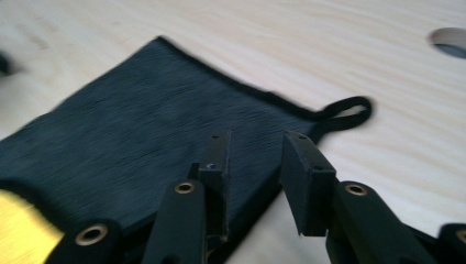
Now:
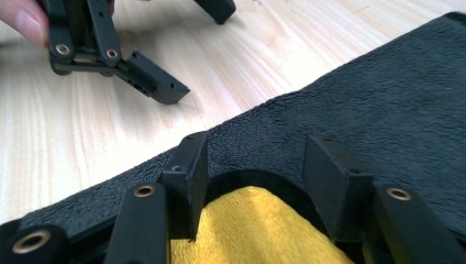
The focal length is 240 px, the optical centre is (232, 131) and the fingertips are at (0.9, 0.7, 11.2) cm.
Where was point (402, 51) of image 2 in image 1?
[124, 68]
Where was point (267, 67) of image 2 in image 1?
[37, 102]
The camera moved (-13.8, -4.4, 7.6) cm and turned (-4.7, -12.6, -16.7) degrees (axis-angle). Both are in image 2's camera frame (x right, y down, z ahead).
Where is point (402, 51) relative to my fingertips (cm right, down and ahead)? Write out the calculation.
Match in image 1: (124, 68)
Lens distortion: small
Corrected for the turn = (124, 68) rotated by (4.7, 12.6, 16.7) degrees = (204, 31)
Shift in x = 204 - 402 = -198 px
Pixels from centre = 204 - 232 = -28 px
Depth = (focal length · move right - pixels from centre · move ahead) / shift = (240 · (-13.8) - (-28) · 7.6) / (-198) = (-3312 - (-212.8)) / (-198) = -3099.2 / (-198) = 15.7 cm
Right of the camera ≈ 11.3 cm
Down from the camera ≈ -5.3 cm
Offset = (right, down, depth) - fingertips = (11.3, -5.3, 15.7) - (0.9, 0.7, 11.2) = (10.4, -6.0, 4.5) cm
Is that point where the fingertips would close? no
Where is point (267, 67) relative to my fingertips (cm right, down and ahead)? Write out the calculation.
Match in image 1: (37, 102)
Lens distortion: small
Corrected for the turn = (37, 102) rotated by (4.7, 12.6, 16.7) degrees = (125, 45)
Shift in x = 125 - 267 = -142 px
Pixels from centre = 125 - 232 = -107 px
Depth = (focal length · move right - pixels from centre · move ahead) / shift = (240 · (-13.8) - (-107) · 7.6) / (-142) = (-3312 - (-813.2)) / (-142) = -2498.8 / (-142) = 17.6 cm
Right of the camera = (x - centre x) · depth / focal length = (267 - 232) · 17.6 / 240 = 2.6 cm
Down from the camera = (y - centre y) · depth / focal length = (67 - 131) · 17.6 / 240 = -4.7 cm
Offset = (right, down, depth) - fingertips = (2.6, -4.7, 17.6) - (0.9, 0.7, 11.2) = (1.7, -5.4, 6.4) cm
Is that point where the fingertips would close? no
